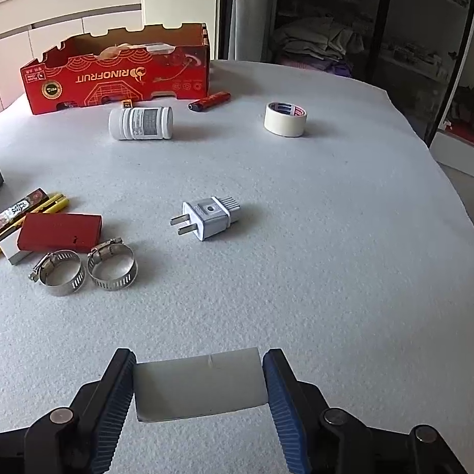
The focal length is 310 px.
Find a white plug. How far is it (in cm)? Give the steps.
Location: (211, 215)
Edge pixels: (171, 225), (239, 212)
Size in pixels = sqrt((239 - 171)^2 + (225 - 212)^2) = 69 px
Real size: about 5.7 cm
Depth = focal length * real size / size in pixels = 310 * 5.7 / 69 = 25.6 cm
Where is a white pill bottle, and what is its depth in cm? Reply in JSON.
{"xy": [135, 121], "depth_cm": 31.4}
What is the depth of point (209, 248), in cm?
24.1
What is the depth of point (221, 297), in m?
0.21
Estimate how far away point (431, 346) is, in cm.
18.8
